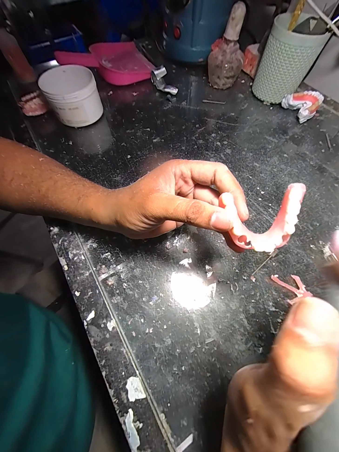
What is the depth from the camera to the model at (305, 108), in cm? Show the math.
Edges: (323, 96), (299, 122)
Physical span across the line of sight ≈ 7.2 cm
Span in pixels = sqrt((323 - 299)^2 + (122 - 96)^2) = 35 px
Focal length ≈ 180 px
Depth = focal length * physical span / span in pixels = 180 * 7.2 / 35 = 37.0 cm
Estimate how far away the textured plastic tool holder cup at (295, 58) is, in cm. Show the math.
Edges: (291, 14), (252, 93)
Physical span across the line of sight ≈ 17.2 cm
Span in pixels = sqrt((291 - 252)^2 + (93 - 14)^2) = 88 px
Depth = focal length * physical span / span in pixels = 180 * 17.2 / 88 = 35.2 cm
